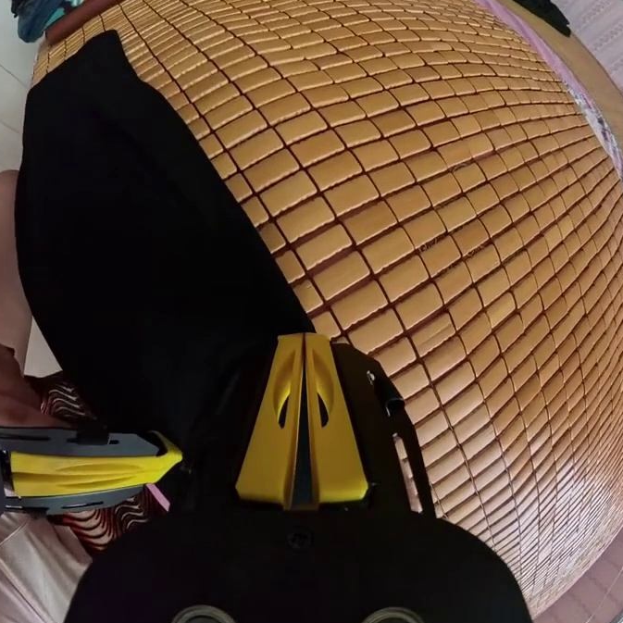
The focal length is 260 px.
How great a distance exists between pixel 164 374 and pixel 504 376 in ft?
0.97

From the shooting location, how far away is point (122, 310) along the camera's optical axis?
6.44 inches

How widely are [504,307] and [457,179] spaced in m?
0.12

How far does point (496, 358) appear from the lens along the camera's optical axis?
20.1 centimetres

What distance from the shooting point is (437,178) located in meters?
0.20

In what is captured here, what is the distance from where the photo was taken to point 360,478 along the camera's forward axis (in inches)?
2.26

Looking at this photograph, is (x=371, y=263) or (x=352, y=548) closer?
(x=352, y=548)

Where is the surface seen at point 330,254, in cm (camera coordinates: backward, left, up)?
(-18.5, -1.4, 4.2)

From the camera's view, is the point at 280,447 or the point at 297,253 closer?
the point at 280,447

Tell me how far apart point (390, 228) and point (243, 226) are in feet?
0.36

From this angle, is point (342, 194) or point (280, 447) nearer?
point (280, 447)

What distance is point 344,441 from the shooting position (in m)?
0.07

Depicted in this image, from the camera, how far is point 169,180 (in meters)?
0.16

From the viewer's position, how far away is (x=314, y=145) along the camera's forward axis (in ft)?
0.60

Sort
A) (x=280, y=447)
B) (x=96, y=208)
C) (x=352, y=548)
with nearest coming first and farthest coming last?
(x=352, y=548) → (x=280, y=447) → (x=96, y=208)

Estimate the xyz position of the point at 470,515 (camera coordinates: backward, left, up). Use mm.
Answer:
(-195, -178, -217)

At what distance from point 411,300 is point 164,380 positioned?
19.7cm

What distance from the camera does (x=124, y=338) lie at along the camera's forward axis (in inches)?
6.48

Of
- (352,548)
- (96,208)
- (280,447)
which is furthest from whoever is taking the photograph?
(96,208)

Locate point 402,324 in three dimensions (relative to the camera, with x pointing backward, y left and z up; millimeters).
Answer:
(-190, -69, -9)

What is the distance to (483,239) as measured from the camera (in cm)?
19.9

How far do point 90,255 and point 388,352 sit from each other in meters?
0.25

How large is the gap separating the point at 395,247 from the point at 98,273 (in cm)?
23.1
